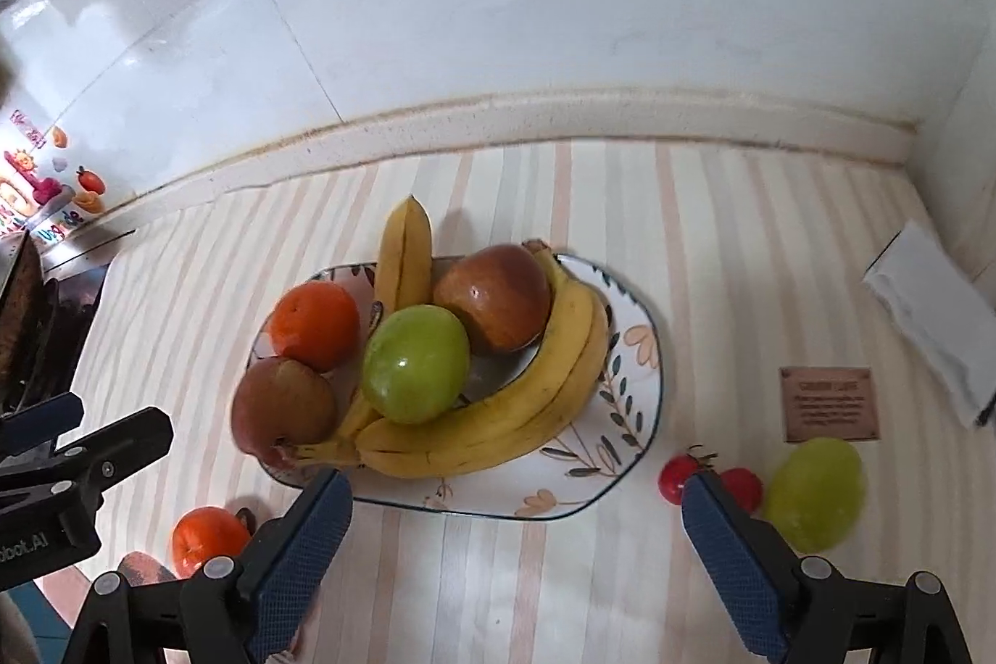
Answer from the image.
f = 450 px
Input: If a person looks straight into the lens, is the loose orange located at (208, 538) on their right side relative to the brownish pear?
Output: yes
Input: Treating the image as a 2D array with row 0 at the bottom, is the red apple located at (283, 403) in a lower-numbered row than the brownish pear?
Output: yes
Input: If the camera were pointing due south, would the red apple located at (283, 403) be east or west of the brownish pear?
Output: east
Input: If you slide a card upward over the picture from the bottom, which of the small brown card located at (828, 403) or the brownish pear disappears later?
Output: the brownish pear
Input: Picture this frame reflected across its vertical center line. On which side of the green apple located at (414, 364), right or left, does the green fruit located at (816, 491) land?
Output: left
Input: Trimming the image upward from its lower edge, which of the red apple located at (283, 403) or the loose orange located at (208, 538) is the first to be trimmed off?
Output: the loose orange
